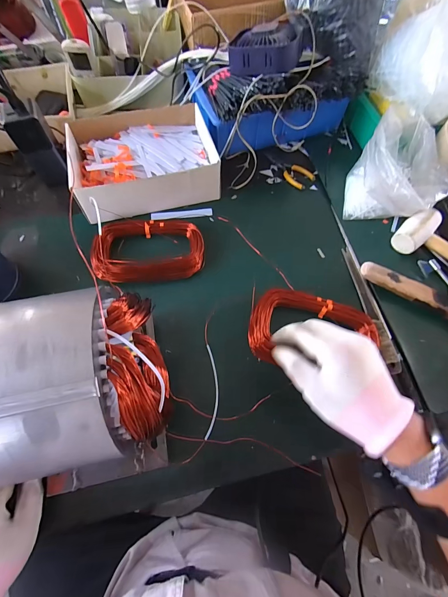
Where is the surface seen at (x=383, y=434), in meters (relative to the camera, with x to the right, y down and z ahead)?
(0.133, 0.114, 0.242)

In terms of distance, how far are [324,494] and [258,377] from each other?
0.288 metres

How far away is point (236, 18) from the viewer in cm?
58.4

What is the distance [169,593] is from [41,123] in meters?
0.637

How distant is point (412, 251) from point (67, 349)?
0.515 meters

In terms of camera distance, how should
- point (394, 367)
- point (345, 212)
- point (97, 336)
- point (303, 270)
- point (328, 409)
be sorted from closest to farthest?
point (97, 336) < point (328, 409) < point (394, 367) < point (303, 270) < point (345, 212)

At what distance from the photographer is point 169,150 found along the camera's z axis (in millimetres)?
529

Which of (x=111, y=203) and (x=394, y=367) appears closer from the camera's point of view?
(x=394, y=367)

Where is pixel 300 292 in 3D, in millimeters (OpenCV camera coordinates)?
(119, -9, 451)

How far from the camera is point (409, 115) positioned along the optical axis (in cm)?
48.4

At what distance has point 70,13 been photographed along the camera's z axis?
518 mm

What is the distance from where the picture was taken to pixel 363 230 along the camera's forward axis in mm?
521

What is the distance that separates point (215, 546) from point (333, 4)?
85.1 centimetres

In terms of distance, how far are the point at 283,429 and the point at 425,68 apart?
23.05 inches

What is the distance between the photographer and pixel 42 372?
203mm

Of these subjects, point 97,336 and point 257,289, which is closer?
point 97,336

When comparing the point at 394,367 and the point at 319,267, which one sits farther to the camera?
the point at 319,267

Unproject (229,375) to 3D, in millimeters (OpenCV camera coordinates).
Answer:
(7, 105, 396)

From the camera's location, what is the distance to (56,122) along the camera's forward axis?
55.6 cm

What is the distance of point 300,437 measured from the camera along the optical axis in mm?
375

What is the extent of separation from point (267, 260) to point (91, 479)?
1.245 feet

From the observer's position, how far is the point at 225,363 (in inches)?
15.93

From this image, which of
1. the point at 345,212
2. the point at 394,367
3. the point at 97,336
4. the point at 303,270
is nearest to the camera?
the point at 97,336
